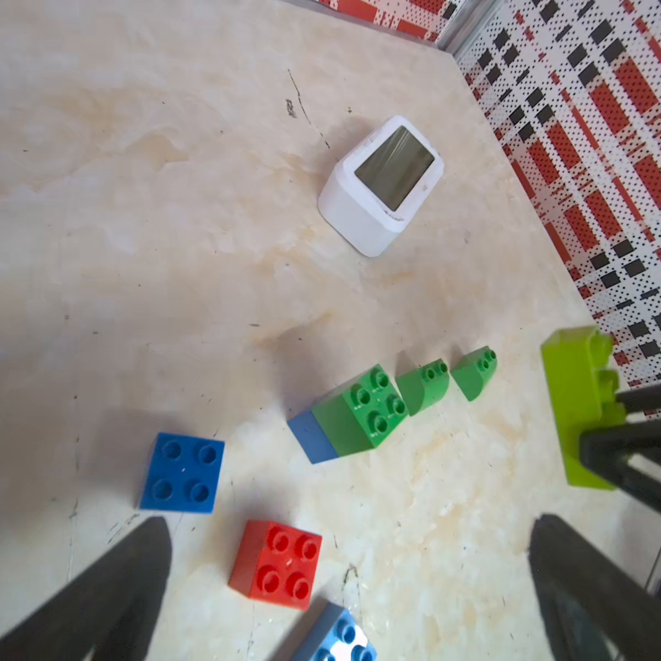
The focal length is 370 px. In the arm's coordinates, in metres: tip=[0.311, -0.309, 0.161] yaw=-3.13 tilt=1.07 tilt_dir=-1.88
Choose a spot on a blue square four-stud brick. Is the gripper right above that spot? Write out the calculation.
Blue square four-stud brick: pixel (185, 472)
Going straight down, the gripper lands at: (217, 545)
Gap right in the image ≈ -0.029 m
Gap up in the image ≈ 0.027 m
Image right, in the arm's axes = (cos(yaw), sin(yaw)) = (cos(-3.13), sin(-3.13)) = (-1.000, -0.012)
Image up, in the arm's axes = (-sin(yaw), cos(yaw)) = (0.012, -1.000)
Move = gap right · image right + gap up · image up = -0.029 · (-1.000, -0.012) + 0.027 · (0.012, -1.000) = (0.029, -0.027) m
New position = tip + move = (0.311, -0.309) + (0.029, -0.027) = (0.340, -0.336) m
Distance to move = √(0.029² + (-0.027)²) = 0.040 m
Lined up (within 0.02 m)? 0.040 ≥ 0.02, so no
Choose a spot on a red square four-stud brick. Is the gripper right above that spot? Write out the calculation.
Red square four-stud brick: pixel (276, 563)
Going straight down, the gripper lands at: (217, 545)
Gap right in the image ≈ 0.021 m
Gap up in the image ≈ -0.008 m
Image right, in the arm's axes = (cos(yaw), sin(yaw)) = (cos(-3.13), sin(-3.13)) = (-1.000, -0.012)
Image up, in the arm's axes = (-sin(yaw), cos(yaw)) = (0.012, -1.000)
Move = gap right · image right + gap up · image up = 0.021 · (-1.000, -0.012) + (-0.008) · (0.012, -1.000) = (-0.021, 0.008) m
New position = tip + move = (0.311, -0.309) + (-0.021, 0.008) = (0.290, -0.301) m
Distance to move = √((-0.021)² + 0.008²) = 0.022 m
Lined up (within 0.02 m)? 0.022 ≥ 0.02, so no
